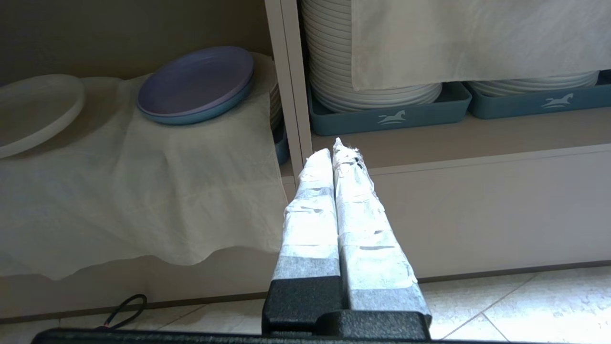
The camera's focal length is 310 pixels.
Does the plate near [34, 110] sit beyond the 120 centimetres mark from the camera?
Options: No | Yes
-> No
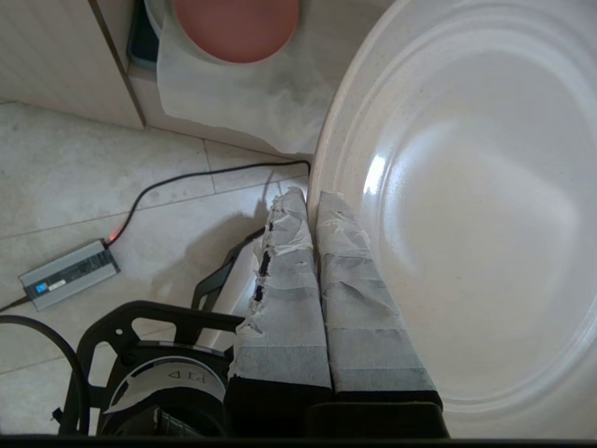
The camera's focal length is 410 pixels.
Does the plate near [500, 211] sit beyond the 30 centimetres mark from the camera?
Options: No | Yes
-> No
